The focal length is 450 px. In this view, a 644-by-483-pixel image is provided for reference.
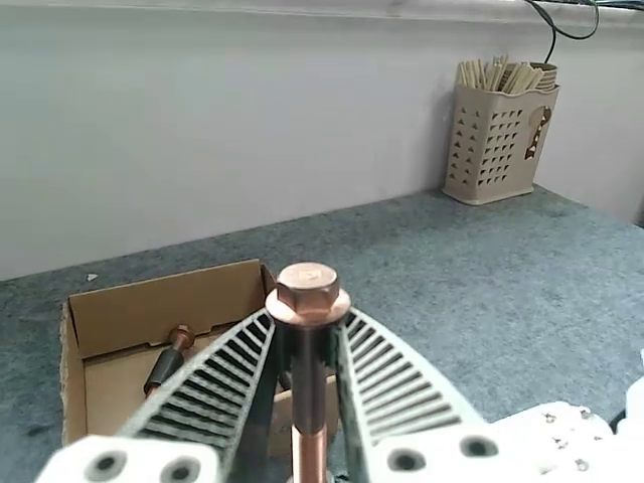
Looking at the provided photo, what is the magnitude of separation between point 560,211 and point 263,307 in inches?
18.95

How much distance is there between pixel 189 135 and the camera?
0.472 metres

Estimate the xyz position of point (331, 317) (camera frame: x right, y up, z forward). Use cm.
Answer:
(0.2, -1.8, 10.5)

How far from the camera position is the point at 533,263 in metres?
0.521

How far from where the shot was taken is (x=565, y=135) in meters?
0.812

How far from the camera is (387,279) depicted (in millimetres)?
472

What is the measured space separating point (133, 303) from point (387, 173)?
40.5 centimetres

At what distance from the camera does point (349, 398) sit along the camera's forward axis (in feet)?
0.294

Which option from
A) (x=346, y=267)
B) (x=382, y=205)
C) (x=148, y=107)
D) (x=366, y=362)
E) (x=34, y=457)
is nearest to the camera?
(x=366, y=362)

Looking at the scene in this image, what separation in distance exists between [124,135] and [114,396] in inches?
9.74

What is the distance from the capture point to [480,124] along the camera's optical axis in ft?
2.024

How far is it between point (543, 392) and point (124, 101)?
43.9cm

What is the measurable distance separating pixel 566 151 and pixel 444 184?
302mm

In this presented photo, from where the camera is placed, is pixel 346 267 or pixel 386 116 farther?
pixel 386 116

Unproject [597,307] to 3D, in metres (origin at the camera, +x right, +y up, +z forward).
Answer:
(0.272, -0.065, 0.450)

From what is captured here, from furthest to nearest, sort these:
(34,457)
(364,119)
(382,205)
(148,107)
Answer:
(382,205), (364,119), (148,107), (34,457)

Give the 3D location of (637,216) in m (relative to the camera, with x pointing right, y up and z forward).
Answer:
(0.783, 0.061, 1.129)

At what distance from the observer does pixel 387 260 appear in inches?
19.93

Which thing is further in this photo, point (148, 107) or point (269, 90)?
point (269, 90)

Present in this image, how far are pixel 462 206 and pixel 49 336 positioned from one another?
1.716 ft

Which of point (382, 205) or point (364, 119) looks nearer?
point (364, 119)

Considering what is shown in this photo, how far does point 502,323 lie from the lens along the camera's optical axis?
0.419 meters

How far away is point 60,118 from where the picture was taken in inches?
15.97
